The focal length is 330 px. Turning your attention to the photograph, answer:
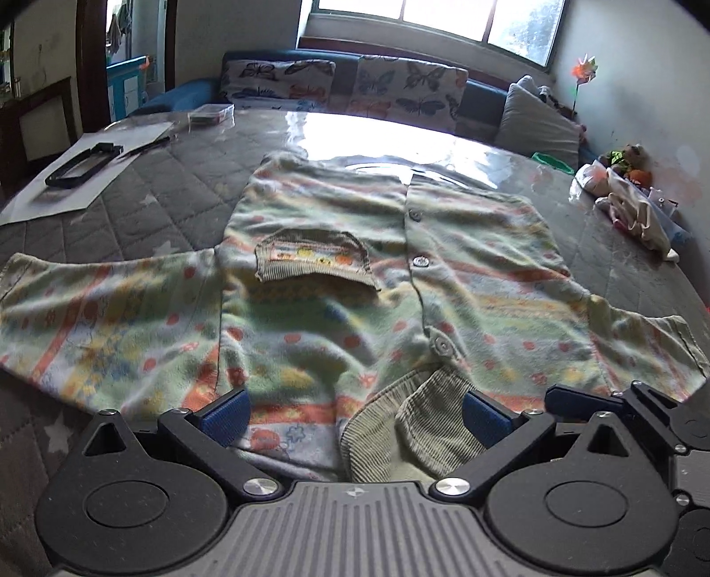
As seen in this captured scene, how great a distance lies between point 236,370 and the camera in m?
0.160

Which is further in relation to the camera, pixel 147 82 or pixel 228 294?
pixel 147 82

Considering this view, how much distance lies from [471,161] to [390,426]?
470 millimetres

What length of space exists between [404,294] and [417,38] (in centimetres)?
259.7

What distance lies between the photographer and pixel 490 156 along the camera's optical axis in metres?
0.514

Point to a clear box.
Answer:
(211, 114)

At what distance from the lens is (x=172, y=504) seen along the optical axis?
0.158 ft

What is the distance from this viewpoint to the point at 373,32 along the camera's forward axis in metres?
1.769

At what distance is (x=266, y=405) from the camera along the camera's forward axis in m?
0.155

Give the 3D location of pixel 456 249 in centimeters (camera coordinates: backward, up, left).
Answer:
(-28.3, 5.5, -8.9)

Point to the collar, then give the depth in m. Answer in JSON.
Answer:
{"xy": [412, 421], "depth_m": 0.156}

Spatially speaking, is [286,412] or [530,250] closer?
[286,412]

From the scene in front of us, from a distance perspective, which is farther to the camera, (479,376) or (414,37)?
(414,37)

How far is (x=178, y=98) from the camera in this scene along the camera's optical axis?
1066mm

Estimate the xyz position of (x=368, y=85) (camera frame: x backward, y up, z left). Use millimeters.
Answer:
(-1476, 1208, -65)

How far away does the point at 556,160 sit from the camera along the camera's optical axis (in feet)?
4.925

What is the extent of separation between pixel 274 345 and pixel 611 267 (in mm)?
413

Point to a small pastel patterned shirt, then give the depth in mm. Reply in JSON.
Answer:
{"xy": [337, 283], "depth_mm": 213}

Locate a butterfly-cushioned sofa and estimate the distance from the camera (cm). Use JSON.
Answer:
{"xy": [399, 88], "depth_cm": 146.7}

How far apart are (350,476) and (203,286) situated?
0.142 metres

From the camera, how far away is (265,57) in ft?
4.520
